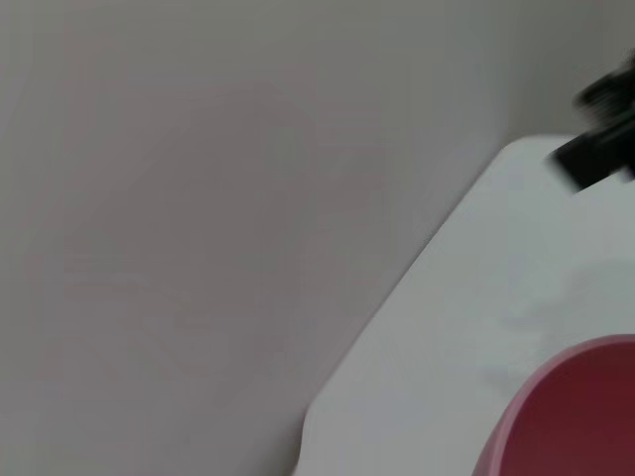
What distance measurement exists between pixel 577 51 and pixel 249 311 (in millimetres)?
539

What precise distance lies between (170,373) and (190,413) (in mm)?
34

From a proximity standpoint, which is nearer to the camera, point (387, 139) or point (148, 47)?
point (148, 47)

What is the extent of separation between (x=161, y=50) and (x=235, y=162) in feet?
0.276

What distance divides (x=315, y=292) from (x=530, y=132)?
1.214ft

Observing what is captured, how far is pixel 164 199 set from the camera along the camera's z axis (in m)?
0.358

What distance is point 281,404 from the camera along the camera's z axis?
0.454 metres

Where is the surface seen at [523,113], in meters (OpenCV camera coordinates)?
(0.238, -0.143, 0.682)

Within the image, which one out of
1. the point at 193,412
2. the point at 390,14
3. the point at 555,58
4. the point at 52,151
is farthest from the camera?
the point at 555,58

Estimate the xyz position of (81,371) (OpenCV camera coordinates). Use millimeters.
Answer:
(-124, 71, 330)

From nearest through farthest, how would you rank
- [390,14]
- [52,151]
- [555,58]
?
1. [52,151]
2. [390,14]
3. [555,58]

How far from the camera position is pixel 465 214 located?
0.602 m

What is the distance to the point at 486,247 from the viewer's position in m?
0.550

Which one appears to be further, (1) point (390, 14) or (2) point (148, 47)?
(1) point (390, 14)

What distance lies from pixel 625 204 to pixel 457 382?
8.87 inches

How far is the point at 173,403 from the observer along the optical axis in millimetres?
378

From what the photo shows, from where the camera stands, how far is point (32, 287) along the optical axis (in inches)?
12.03

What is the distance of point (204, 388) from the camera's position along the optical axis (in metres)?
0.396

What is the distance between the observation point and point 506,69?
0.651 m

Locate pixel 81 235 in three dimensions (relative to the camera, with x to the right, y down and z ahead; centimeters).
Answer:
(-12.1, -0.3, 32.2)

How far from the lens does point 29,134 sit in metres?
0.296

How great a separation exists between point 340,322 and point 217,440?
145 millimetres
